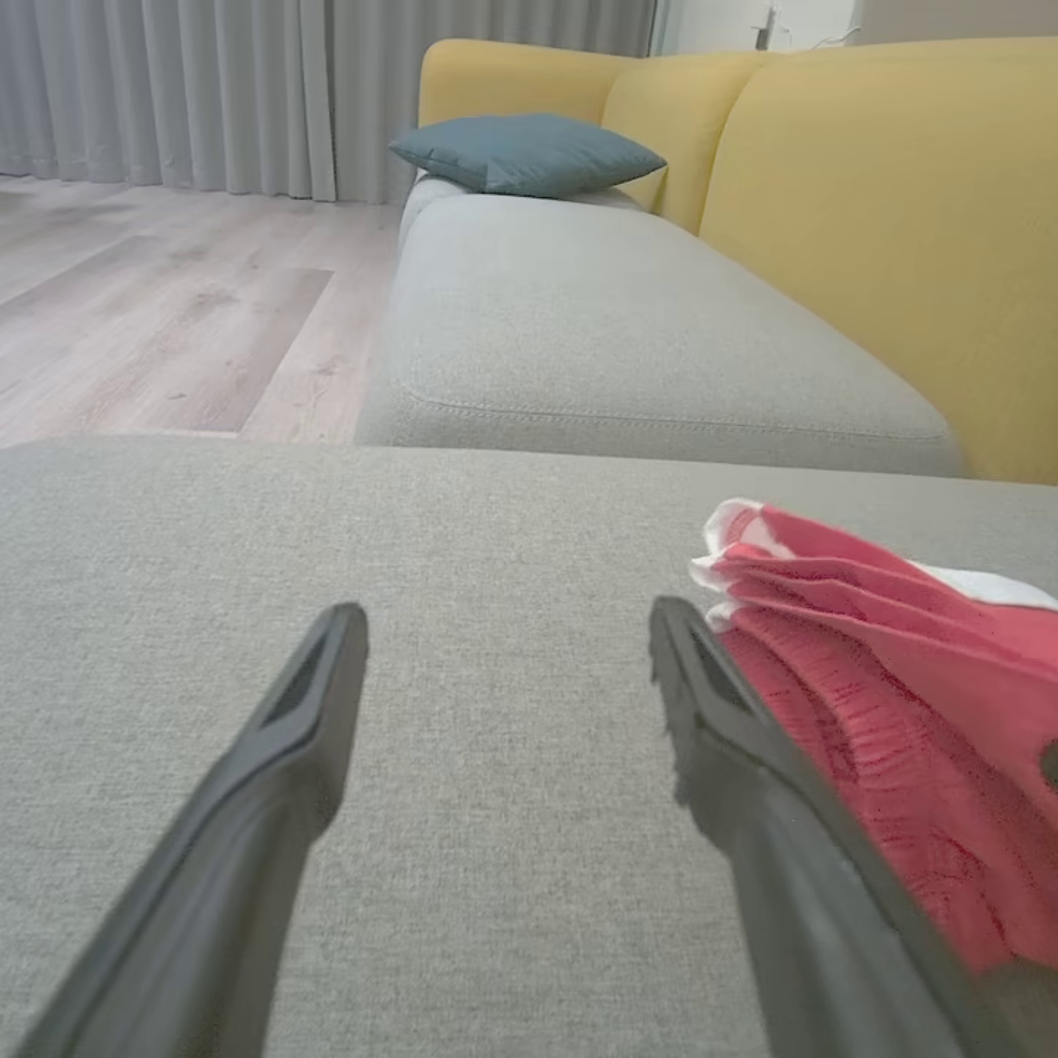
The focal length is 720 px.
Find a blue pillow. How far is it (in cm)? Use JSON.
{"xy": [540, 156], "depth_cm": 152.3}
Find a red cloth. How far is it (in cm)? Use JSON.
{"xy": [925, 685], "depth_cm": 16.8}
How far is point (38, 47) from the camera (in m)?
3.01
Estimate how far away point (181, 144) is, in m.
3.25
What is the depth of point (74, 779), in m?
0.21
